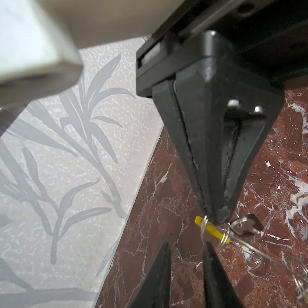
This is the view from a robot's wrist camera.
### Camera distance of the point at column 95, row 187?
Roughly 55.4 centimeters

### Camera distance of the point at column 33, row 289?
Roughly 45.0 centimeters

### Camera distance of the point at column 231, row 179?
Roughly 9.7 centimeters

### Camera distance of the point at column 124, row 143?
Roughly 62.3 centimeters

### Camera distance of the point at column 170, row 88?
Roughly 8.6 centimeters

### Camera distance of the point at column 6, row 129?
Roughly 45.2 centimeters

